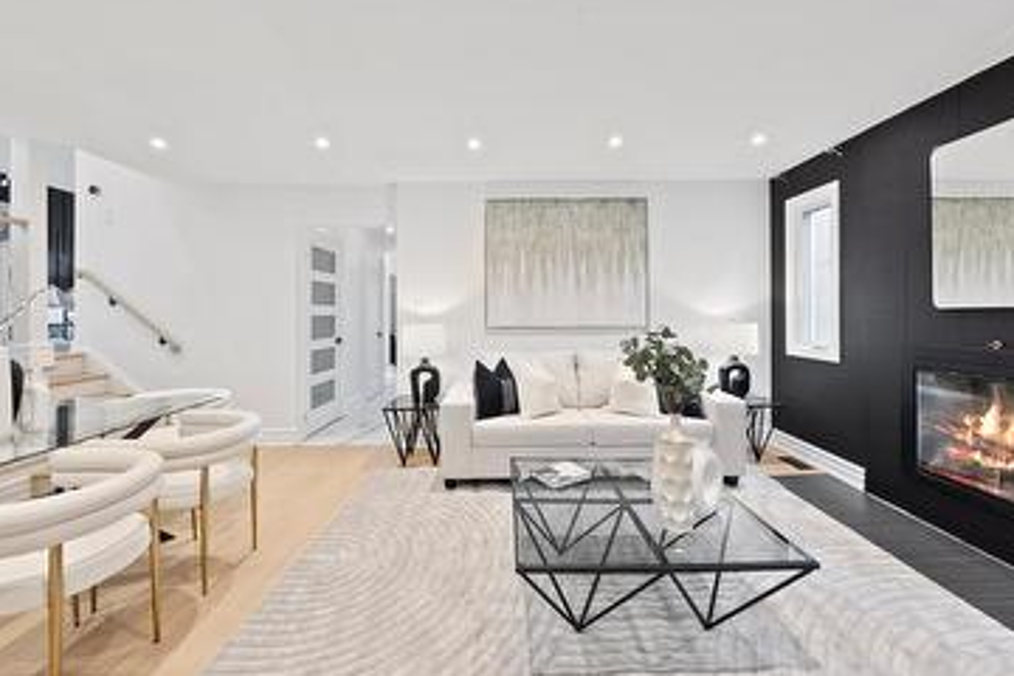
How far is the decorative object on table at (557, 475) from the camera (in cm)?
319.9
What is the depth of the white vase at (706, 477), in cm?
272.3
